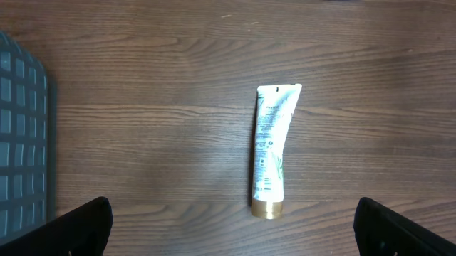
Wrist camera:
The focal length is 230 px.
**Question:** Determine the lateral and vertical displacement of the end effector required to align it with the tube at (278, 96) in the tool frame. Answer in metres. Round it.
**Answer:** Right by 0.08 m, then down by 0.05 m

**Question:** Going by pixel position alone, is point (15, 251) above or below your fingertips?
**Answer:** Below

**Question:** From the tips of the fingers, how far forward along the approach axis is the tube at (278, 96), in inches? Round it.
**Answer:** 11 in

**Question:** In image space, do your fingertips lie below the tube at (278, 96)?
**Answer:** Yes

